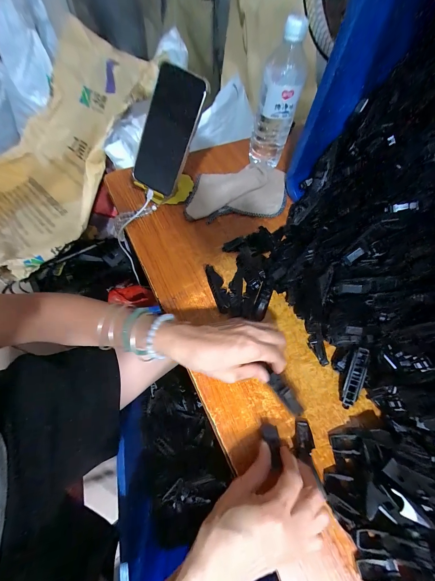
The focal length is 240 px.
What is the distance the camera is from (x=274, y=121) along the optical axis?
0.428m

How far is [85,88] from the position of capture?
2.520 ft

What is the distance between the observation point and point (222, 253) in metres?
0.402

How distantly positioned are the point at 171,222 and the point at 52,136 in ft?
2.518

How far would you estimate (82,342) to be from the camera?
290mm

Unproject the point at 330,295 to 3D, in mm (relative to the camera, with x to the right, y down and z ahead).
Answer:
(148, 7, 312)

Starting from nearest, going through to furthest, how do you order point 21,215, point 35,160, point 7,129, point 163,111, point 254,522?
1. point 254,522
2. point 163,111
3. point 21,215
4. point 35,160
5. point 7,129

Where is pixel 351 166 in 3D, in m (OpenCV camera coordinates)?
(0.227, -0.210, 0.406)

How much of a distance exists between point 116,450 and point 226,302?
366 millimetres

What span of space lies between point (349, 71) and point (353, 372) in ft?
1.295

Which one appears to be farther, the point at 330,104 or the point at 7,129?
the point at 7,129

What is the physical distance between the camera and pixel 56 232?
673 mm

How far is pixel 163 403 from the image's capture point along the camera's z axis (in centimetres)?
70.8

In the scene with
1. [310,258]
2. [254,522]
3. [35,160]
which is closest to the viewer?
[254,522]

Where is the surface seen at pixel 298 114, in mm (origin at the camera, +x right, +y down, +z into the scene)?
(143, -311, 422)

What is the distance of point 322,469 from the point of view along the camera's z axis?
0.274 meters

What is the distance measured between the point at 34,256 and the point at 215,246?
20.01 inches

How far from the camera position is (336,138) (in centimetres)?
40.6

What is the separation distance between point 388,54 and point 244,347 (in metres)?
0.469

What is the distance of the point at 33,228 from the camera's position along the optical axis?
27.04 inches

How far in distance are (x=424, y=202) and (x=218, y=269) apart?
0.312 meters

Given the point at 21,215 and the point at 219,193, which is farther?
the point at 21,215

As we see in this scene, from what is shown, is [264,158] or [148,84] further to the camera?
[148,84]
